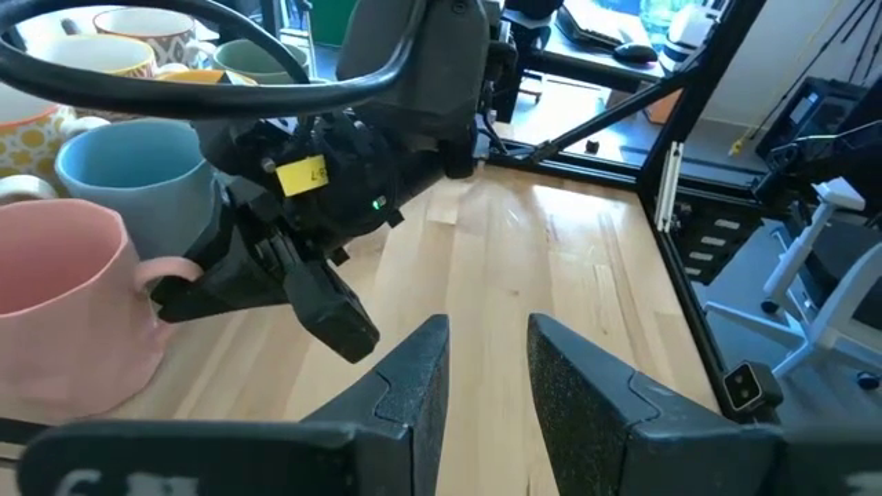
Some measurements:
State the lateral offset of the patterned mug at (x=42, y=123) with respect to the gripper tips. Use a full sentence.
The lateral move that lines the hand up with the patterned mug at (x=42, y=123) is 27.2 cm left.
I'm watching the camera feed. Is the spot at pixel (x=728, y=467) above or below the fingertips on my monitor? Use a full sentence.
In the image, the spot at pixel (x=728, y=467) is below the fingertips.
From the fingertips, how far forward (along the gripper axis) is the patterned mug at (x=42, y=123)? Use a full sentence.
Only counting the approach direction, the patterned mug at (x=42, y=123) is forward of the fingertip plane by 20.0 cm.
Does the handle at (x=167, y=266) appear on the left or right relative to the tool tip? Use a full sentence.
To reach the handle at (x=167, y=266), the hand has to go left.
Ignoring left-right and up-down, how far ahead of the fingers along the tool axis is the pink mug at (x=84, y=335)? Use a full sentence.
For the fingertips to be even with the pink mug at (x=84, y=335), the arm must advance 9.5 cm.
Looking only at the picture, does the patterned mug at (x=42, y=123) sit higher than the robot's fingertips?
Yep.
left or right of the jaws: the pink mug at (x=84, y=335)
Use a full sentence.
The side of the gripper that the pink mug at (x=84, y=335) is on is the left.
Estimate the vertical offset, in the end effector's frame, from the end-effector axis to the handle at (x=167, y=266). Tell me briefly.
Move 3.4 cm down.
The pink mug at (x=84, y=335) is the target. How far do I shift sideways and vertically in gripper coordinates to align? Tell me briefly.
Move 18.9 cm left and 5.8 cm down.
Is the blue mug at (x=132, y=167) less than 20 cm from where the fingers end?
nope
